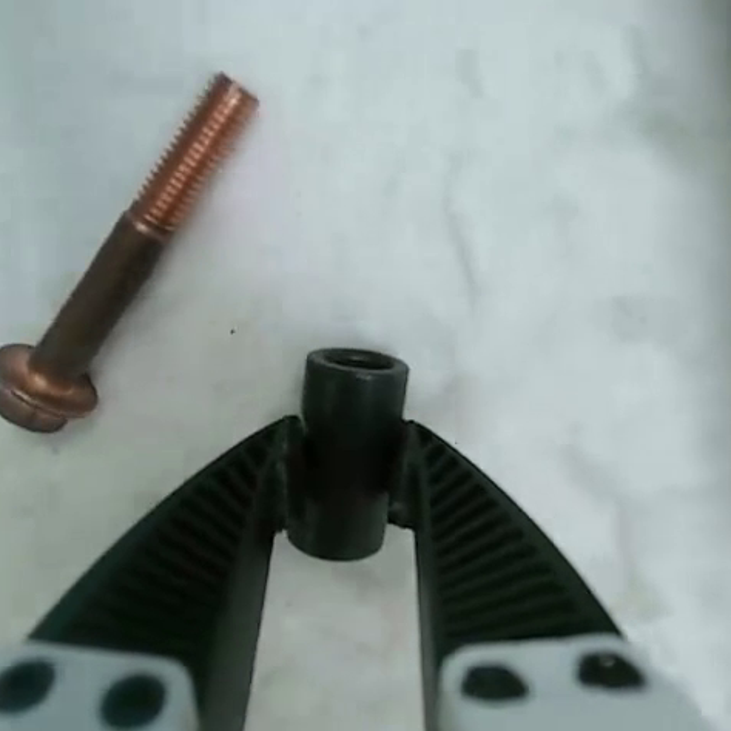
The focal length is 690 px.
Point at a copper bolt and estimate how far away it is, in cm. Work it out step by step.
Position in the image: (122, 262)
Opposite edges: (11, 421), (247, 123)
Apparent size = √((247 - 11)² + (421 - 123)²) = 380 px
Physical size ≈ 6.4 cm
Distance from the camera = focal length × physical size / apparent size = 690 × 6.4 / 380 = 11.6 cm
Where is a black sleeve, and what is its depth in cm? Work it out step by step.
Position in the image: (352, 448)
Opposite edges: (331, 560), (361, 350)
Apparent size = √((361 - 331)² + (560 - 350)²) = 212 px
Physical size ≈ 3.7 cm
Distance from the camera = focal length × physical size / apparent size = 690 × 3.7 / 212 = 12.0 cm
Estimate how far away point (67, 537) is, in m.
0.138
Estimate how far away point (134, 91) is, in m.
0.118
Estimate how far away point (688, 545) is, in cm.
10.5
